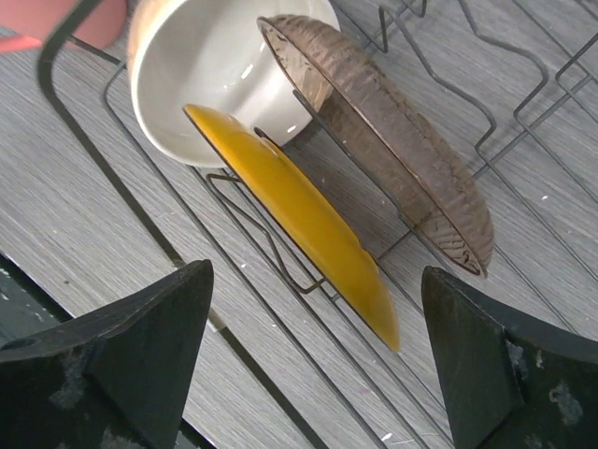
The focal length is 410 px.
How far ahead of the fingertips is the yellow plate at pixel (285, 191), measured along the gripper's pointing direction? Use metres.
0.013 meters

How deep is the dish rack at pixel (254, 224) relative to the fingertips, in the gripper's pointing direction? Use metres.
0.106 meters

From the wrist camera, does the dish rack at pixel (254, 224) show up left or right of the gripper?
Left

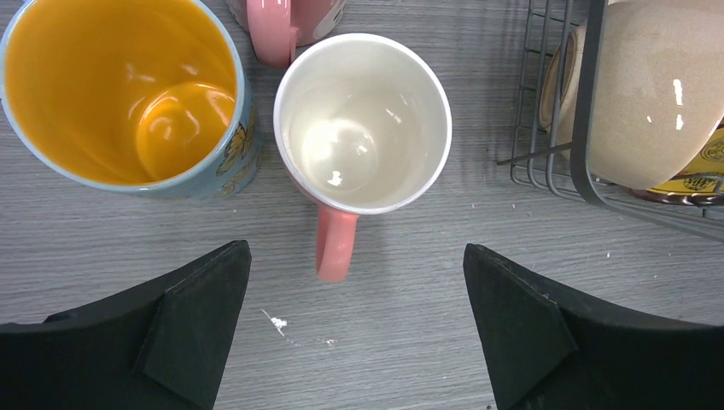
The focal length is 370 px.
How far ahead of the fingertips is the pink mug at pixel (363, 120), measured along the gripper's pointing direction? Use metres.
0.122 meters

